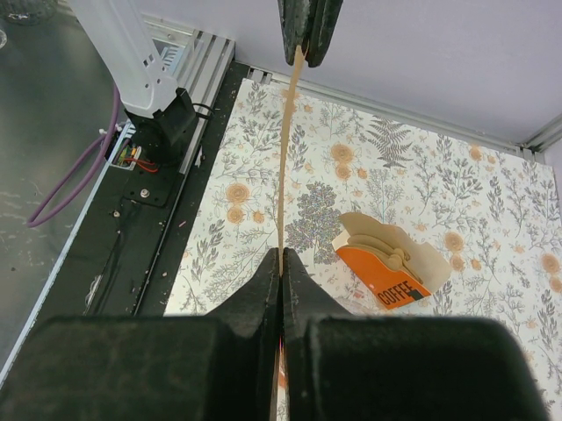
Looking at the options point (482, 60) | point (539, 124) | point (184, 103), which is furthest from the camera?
point (539, 124)

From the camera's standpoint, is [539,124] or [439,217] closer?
[439,217]

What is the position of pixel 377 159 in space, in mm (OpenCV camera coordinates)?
(183, -109, 678)

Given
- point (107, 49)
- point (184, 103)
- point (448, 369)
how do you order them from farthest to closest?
1. point (184, 103)
2. point (107, 49)
3. point (448, 369)

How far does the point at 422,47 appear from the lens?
65.3 centimetres

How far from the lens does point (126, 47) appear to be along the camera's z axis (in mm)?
377

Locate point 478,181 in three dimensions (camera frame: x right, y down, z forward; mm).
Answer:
(397, -66, 700)

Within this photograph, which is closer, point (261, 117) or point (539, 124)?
point (261, 117)

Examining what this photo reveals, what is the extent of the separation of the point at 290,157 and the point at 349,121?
0.16m

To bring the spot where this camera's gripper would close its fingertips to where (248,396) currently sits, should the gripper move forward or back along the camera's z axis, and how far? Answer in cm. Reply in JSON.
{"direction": "back", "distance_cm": 9.5}

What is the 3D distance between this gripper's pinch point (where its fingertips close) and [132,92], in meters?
0.38

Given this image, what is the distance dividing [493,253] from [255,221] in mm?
449

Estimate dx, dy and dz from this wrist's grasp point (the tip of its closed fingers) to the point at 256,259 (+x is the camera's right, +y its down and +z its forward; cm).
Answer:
(-4.3, 5.3, 40.8)

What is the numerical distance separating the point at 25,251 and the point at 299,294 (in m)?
0.56

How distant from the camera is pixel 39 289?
0.48m

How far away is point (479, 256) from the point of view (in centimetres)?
63.2

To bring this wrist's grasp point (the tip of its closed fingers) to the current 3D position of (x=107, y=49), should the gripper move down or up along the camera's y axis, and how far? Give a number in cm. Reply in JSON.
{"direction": "up", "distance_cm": 20.4}

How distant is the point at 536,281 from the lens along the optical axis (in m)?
0.63

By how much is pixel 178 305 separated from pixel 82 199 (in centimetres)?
23.3

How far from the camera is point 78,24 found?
2.209 feet

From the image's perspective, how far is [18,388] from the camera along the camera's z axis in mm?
30

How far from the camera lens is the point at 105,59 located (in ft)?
1.30

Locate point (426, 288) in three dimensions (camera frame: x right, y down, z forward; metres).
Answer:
(0.187, 0.099, 0.452)

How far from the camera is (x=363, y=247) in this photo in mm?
518

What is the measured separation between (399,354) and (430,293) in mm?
467

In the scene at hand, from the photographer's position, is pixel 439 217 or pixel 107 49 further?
pixel 439 217

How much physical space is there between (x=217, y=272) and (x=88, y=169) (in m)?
0.28
